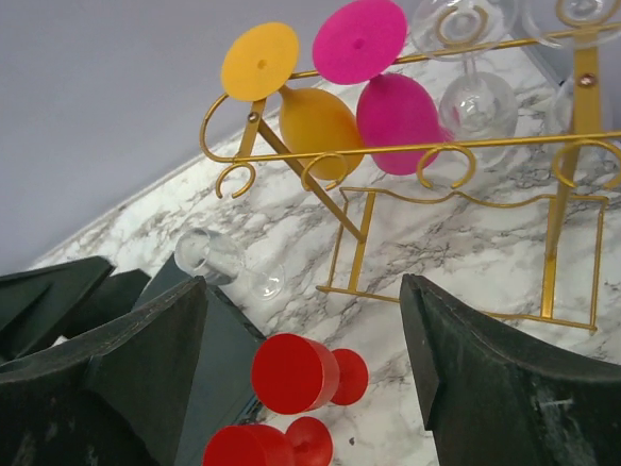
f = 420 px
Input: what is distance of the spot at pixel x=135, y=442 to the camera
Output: 0.09m.
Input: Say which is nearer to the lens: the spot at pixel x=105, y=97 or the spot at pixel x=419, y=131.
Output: The spot at pixel x=419, y=131, I think.
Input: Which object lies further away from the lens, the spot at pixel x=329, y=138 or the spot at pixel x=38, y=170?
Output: The spot at pixel x=38, y=170, by depth.
